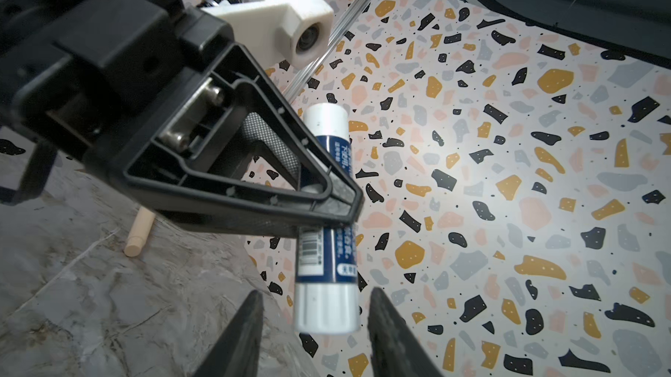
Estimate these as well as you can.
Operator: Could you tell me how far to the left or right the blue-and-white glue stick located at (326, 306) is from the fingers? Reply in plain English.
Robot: It's 0.004 m right.
